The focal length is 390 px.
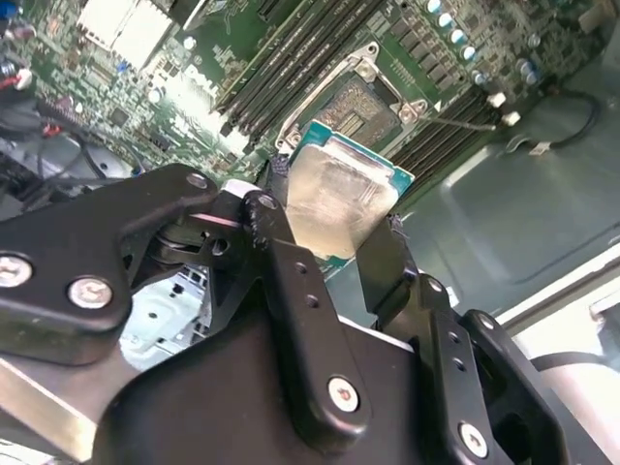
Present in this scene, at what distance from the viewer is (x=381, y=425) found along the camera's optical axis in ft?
0.220

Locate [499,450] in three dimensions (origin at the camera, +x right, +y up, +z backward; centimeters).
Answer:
(3.4, -3.9, -6.7)

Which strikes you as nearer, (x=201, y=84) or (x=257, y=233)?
(x=257, y=233)

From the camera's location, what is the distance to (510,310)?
0.198 m

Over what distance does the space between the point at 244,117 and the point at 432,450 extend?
0.850ft

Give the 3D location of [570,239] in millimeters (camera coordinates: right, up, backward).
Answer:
(144, -5, -209)

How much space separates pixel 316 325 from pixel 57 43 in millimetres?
289

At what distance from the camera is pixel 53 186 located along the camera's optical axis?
26.6 centimetres

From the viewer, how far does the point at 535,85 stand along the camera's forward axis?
0.913ft

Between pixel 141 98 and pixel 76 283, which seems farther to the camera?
pixel 141 98

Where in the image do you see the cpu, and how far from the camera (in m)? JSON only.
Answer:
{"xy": [339, 184], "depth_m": 0.142}

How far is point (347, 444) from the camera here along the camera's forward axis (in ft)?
0.189

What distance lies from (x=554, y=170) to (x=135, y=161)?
302mm

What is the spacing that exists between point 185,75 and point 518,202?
0.243m

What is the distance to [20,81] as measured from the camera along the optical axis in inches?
10.42

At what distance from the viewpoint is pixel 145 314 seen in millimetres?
285

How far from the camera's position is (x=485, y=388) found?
0.334ft

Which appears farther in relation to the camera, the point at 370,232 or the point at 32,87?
the point at 32,87
